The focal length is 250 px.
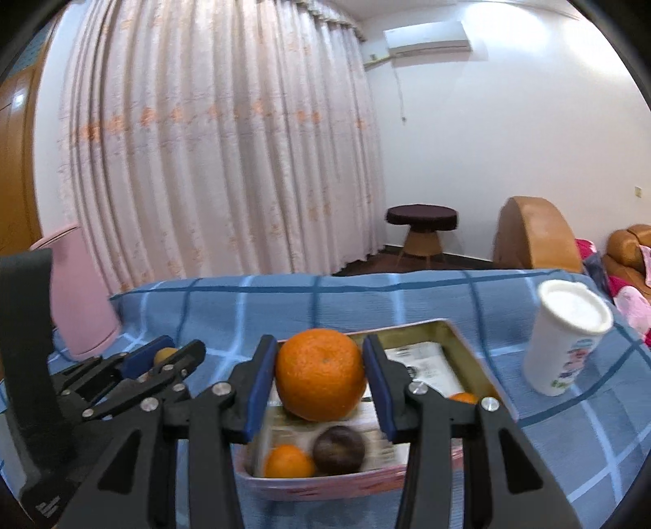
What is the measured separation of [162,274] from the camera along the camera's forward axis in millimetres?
982

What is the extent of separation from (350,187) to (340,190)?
0.11 meters

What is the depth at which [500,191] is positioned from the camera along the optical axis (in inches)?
67.64

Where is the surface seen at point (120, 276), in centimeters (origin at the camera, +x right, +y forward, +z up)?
(-82.5, 80.4, 0.8)

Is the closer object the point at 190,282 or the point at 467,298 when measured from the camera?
the point at 467,298

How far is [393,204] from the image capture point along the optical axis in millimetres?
2423

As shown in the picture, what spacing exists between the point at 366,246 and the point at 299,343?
7.586 feet

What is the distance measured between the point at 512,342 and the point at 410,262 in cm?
188.1

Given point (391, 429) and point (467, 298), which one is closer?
point (391, 429)

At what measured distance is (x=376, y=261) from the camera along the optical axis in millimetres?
2348

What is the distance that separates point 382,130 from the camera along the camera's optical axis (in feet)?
7.00

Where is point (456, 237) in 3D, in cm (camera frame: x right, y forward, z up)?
(137.2, 217.9, 40.9)

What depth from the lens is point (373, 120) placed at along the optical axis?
6.651 ft

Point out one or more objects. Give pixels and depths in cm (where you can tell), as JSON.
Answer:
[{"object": "dark round fruit", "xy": [338, 449], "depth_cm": 14.8}, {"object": "white paper cup", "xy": [563, 336]}, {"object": "tray", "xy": [464, 346], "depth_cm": 20.2}]

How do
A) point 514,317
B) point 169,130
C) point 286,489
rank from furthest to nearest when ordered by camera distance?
point 169,130 → point 514,317 → point 286,489

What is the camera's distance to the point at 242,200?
125.0 cm

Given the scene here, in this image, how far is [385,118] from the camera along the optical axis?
6.727 feet

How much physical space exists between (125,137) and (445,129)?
2.40 metres
